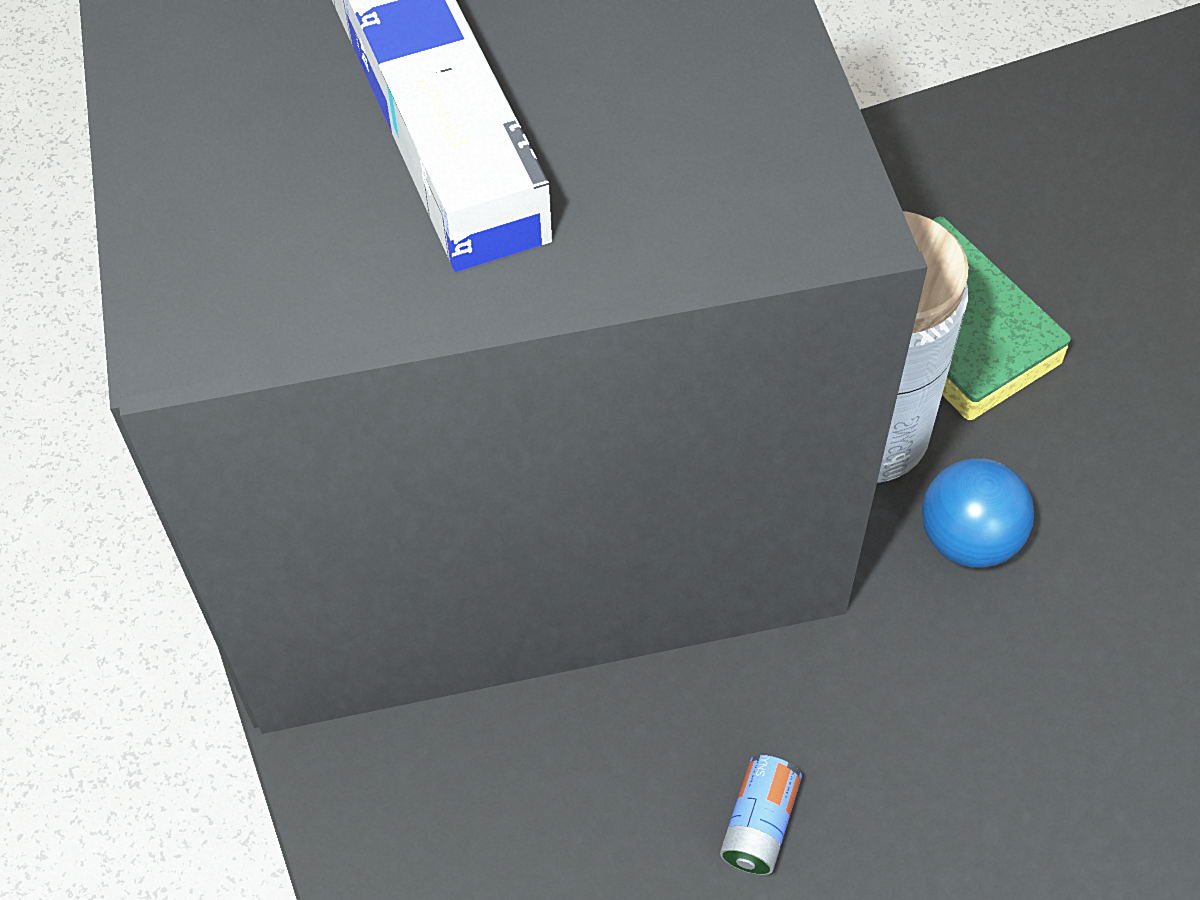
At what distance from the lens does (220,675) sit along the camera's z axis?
60.16 inches

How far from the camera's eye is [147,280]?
2.112 ft

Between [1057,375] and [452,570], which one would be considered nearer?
[452,570]

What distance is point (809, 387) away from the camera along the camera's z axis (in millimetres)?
693

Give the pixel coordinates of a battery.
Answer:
(761, 815)

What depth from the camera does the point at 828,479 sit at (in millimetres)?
760

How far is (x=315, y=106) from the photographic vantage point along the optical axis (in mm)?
692

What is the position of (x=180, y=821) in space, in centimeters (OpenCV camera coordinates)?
(-36.0, 31.9, 145.4)

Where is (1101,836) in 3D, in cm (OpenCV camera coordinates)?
(24.1, 18.5, 81.3)

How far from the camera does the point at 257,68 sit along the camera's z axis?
2.312 feet

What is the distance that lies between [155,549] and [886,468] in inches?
35.61

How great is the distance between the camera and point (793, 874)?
80.5cm

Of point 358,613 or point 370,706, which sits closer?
point 358,613

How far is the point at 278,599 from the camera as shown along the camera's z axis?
2.433ft

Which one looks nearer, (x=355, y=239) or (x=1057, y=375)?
(x=355, y=239)

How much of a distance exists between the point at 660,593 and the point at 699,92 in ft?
0.81

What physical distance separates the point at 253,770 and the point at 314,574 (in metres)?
0.80

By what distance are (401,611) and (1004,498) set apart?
309 mm
